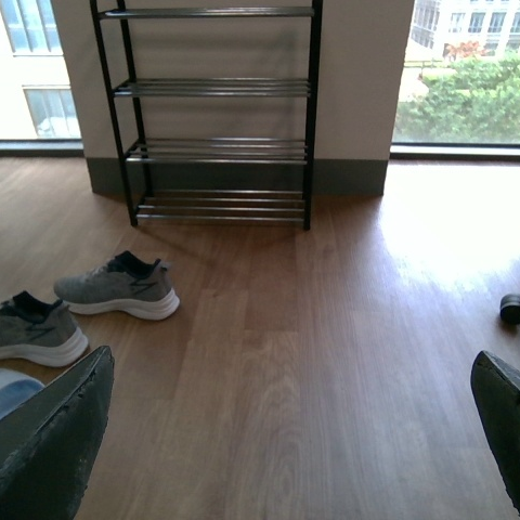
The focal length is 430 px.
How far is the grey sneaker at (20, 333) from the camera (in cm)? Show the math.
True size ~ 11.4 cm
Endpoints: (18, 357), (25, 291)
Size in the image = sqrt((25 - 18)**2 + (357 - 291)**2) = 66 px
Depth = focal length * true size / size in the image = 430 * 11.4 / 66 = 74.3 cm
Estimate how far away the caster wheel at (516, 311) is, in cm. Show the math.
True size ~ 5.8 cm
Endpoints: (516, 295), (516, 324)
Size in the image = 324 - 295 = 29 px
Depth = focal length * true size / size in the image = 430 * 5.8 / 29 = 86.0 cm
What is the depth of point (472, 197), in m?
1.355
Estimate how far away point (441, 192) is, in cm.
138.7
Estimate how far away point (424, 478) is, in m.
0.592
